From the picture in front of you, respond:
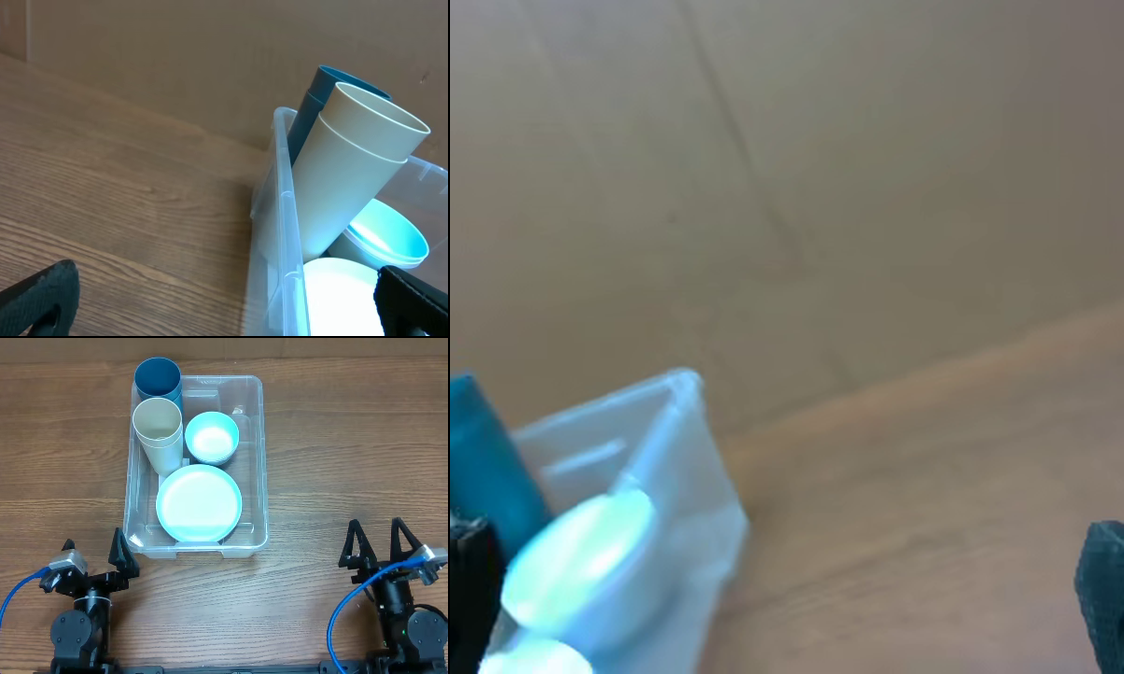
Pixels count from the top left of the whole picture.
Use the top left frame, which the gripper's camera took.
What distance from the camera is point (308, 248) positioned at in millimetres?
322

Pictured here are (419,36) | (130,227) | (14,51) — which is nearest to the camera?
(130,227)

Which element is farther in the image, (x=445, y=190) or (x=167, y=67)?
(x=167, y=67)

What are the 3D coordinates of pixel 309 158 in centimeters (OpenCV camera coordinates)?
(8.2, -0.9, 28.8)

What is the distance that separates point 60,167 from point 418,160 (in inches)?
19.26

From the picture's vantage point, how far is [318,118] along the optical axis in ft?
0.926

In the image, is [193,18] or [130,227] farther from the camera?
[193,18]

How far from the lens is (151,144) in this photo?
49.5cm

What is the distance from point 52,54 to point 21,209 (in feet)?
1.353

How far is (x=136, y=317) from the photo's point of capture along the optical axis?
9.80 inches

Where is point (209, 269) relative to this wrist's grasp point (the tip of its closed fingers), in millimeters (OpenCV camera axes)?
(-16, 72, 221)

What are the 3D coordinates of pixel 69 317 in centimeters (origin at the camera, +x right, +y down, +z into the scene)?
(-4.6, 4.5, 9.1)

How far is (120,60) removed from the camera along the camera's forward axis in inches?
22.92

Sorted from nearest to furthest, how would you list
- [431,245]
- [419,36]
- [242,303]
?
[242,303] → [431,245] → [419,36]

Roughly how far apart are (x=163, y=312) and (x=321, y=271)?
0.165 m

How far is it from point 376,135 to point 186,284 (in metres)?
0.216

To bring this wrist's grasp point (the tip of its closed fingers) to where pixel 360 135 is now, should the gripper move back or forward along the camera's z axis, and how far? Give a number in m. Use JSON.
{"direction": "forward", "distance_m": 0.149}

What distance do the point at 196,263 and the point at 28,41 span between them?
1.833 ft

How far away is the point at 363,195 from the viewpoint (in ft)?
0.914

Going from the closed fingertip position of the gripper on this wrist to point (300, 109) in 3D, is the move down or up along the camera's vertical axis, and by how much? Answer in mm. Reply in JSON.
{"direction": "up", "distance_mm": 105}

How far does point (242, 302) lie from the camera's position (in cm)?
29.4

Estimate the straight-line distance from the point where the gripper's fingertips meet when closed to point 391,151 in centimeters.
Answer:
21.0

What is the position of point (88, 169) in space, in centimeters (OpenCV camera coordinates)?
(-17.3, 0.2, 38.8)

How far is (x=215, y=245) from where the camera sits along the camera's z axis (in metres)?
0.347

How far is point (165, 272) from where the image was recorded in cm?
29.4

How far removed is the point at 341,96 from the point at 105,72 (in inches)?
19.40

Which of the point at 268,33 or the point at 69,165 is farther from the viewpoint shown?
the point at 268,33
